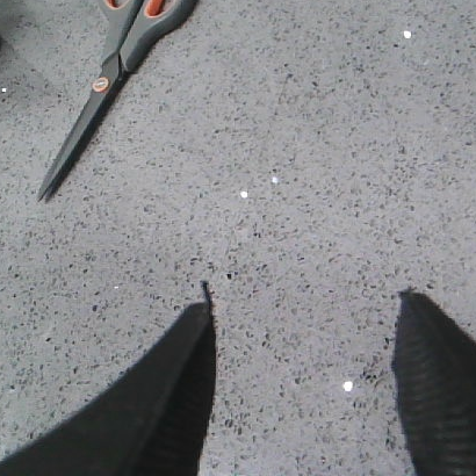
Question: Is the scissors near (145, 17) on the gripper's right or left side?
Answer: Left.

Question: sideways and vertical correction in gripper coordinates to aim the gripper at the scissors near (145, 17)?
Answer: 10.4 centimeters to the left, 4.2 centimeters up.

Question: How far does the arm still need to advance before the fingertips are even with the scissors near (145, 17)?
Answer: 29.4 centimeters.

